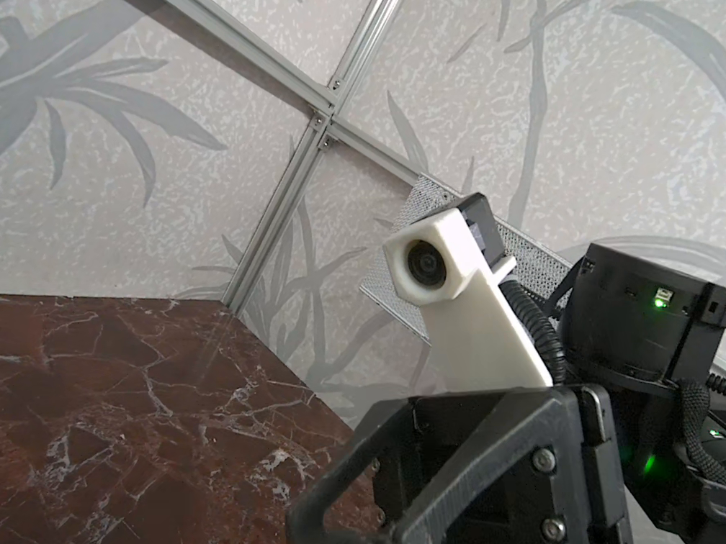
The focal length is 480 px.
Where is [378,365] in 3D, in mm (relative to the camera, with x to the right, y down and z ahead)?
(27, 148, 805)

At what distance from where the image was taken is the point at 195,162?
736 mm

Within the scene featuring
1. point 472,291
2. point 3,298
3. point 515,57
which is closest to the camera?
point 472,291

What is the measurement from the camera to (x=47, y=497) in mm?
391

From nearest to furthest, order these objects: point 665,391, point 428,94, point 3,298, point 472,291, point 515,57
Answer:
point 472,291, point 665,391, point 3,298, point 515,57, point 428,94

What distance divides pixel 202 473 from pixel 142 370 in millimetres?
164

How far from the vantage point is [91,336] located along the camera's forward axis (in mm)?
602

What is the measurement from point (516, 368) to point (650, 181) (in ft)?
1.86

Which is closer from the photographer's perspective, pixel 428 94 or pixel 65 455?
pixel 65 455

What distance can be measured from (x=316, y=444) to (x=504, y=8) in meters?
0.67

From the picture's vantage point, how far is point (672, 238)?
2.052ft

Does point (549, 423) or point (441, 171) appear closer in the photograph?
point (549, 423)

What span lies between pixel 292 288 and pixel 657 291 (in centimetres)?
71.9

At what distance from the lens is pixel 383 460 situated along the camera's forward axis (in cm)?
20.9

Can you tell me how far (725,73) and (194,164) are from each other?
723 mm

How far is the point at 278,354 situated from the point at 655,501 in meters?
0.73

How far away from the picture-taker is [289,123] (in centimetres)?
83.3

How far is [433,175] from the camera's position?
78.8 cm

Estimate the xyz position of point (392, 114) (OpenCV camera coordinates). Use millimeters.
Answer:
(51, -245, 830)

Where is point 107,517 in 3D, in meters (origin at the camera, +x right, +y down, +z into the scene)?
(-0.215, 0.194, 0.404)

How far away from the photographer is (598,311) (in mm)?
242

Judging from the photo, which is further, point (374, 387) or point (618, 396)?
point (374, 387)

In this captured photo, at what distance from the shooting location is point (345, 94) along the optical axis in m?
0.85
